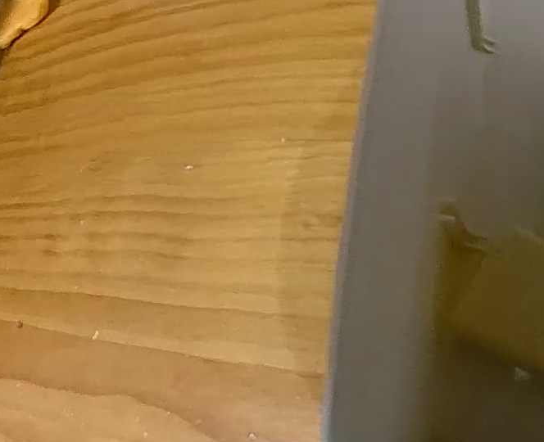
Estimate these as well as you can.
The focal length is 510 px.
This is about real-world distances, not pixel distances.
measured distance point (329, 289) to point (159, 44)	0.143 m
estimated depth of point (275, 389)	0.170 m
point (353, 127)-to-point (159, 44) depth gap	0.046 m
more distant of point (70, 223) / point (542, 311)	point (70, 223)
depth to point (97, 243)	0.215 m
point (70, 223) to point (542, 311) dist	0.201 m
